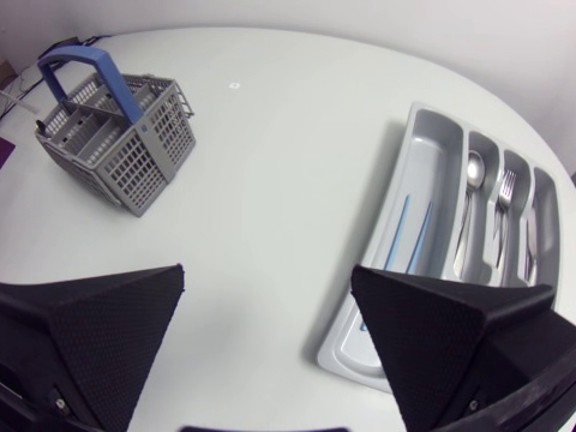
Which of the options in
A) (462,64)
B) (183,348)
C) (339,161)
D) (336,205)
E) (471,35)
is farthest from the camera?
(462,64)

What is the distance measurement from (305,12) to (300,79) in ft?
0.817

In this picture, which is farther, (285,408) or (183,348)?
(183,348)

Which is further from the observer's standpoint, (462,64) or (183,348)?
(462,64)

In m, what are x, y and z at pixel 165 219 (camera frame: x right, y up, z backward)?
(-0.157, -0.005, -0.325)

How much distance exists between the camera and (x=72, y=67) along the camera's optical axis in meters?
0.609

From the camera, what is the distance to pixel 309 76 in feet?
1.493

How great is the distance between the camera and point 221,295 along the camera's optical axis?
0.280 meters

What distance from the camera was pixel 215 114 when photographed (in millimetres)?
414

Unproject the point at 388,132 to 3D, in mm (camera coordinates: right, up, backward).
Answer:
(154, 125, -383)

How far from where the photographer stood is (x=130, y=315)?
0.061m

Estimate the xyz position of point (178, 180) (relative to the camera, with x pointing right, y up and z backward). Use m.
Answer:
(-0.151, 0.048, -0.353)

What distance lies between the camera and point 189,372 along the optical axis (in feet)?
0.785

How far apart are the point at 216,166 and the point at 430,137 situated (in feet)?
1.046

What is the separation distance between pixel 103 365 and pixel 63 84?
0.936 meters

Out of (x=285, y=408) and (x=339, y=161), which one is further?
(x=339, y=161)

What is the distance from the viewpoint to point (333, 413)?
218 mm

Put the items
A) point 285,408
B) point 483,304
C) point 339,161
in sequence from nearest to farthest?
1. point 483,304
2. point 285,408
3. point 339,161

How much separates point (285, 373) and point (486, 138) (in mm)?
398

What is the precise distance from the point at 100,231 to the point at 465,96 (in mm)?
693

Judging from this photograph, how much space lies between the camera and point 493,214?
28.5 cm

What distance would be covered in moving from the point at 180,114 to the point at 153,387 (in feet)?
1.077

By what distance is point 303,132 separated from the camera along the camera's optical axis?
0.385 metres
